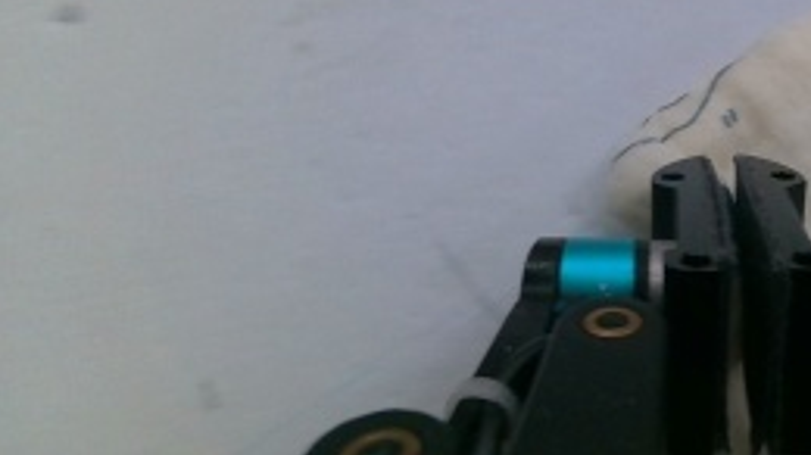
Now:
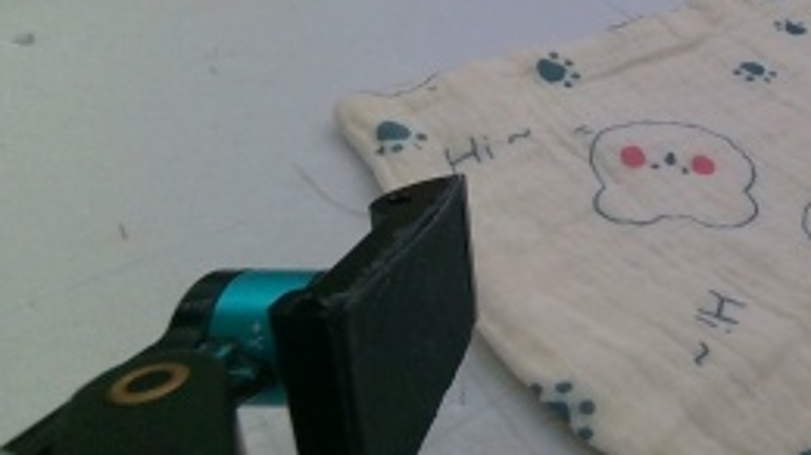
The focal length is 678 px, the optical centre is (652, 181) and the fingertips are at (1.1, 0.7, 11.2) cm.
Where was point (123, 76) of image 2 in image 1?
[190, 71]
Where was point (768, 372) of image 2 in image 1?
out of view
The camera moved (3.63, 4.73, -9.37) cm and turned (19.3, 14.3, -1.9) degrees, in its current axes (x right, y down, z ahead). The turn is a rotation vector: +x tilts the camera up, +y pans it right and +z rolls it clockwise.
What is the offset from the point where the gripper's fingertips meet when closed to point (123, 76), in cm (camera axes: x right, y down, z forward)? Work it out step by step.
In image 1: (190, 71)
Lens distortion: small
With the camera's turn undone = (190, 71) rotated by (-19.3, -14.3, 1.9) degrees = (-113, 282)
Shift in x = -113 - 123 = -236 px
Pixels from centre = -113 - 652 = -765 px
Depth = (focal length × move right - pixels from centre × move ahead) / shift = (678 × 3.63 - (-765) × (-9.37)) / (-236) = (2461.14 - 7168.05) / (-236) = -4706.91 / (-236) = 19.9 cm
Right of the camera ≈ -15.7 cm
Down from the camera ≈ -3.1 cm
Offset = (right, down, depth) - fingertips = (-15.7, -3.1, 19.9) - (1.1, 0.7, 11.2) = (-16.8, -3.8, 8.7) cm
If I closed now, would that point be between the fingertips? no
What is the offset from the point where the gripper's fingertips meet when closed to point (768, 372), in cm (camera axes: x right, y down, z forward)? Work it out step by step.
In image 1: out of view, so can't triangulate
Depth by eye ≈ 16.2 cm
Right of the camera = (x - centre x) × depth / focal length = (768 - 652) × 16.2 / 678 = 2.8 cm
Down from the camera = (y - centre y) × depth / focal length = (372 - 181) × 16.2 / 678 = 4.6 cm
Offset = (right, down, depth) - fingertips = (2.8, 4.6, 16.2) - (1.1, 0.7, 11.2) = (1.7, 3.9, 5.0) cm
If I closed now, would that point be between the fingertips? no
